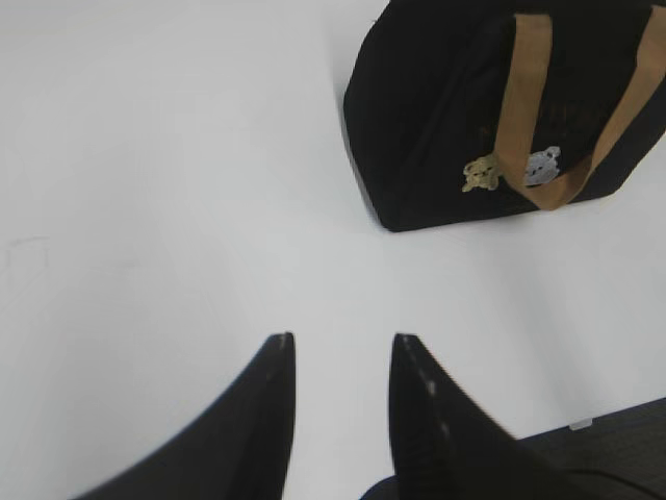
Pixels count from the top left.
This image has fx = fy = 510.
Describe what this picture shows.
A black bag with tan straps and small bear designs lies at the top right of a plain white surface. Two dark gripper fingers reach in from the bottom of the view. A dark area is visible past the edge of the surface at the lower right.
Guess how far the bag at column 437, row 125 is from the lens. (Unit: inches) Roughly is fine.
12
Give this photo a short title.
Black bag on a white table
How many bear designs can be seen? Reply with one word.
Two
